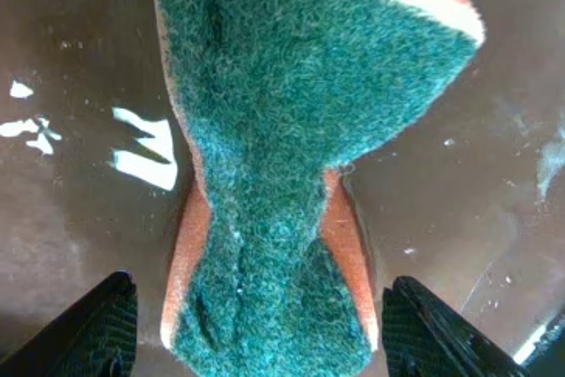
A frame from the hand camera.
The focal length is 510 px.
Prompt: In this camera frame, is the green-and-orange sponge at (292,151) above or below where the gripper is pointing, i.e. should it move up or down?
Response: Up

Prompt: Going 2.4 inches along the direction the fingers point: short of the wet dark brown tray at (30,213) still?
Response: No

Prompt: What's the forward offset of the green-and-orange sponge at (292,151) from the fingertips along the tool axis?
Response: 0.3 inches

